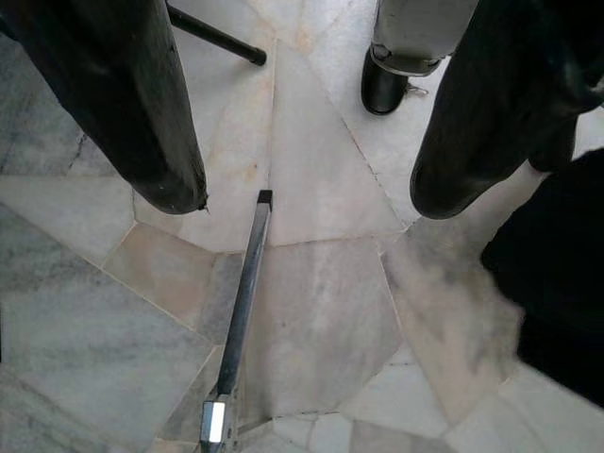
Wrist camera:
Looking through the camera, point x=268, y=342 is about 25.9 inches away.
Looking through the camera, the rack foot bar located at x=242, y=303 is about 17.2 inches away.
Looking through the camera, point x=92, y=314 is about 26.8 inches away.
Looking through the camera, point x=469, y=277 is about 24.4 inches away.
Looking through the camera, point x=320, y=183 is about 24.6 inches away.
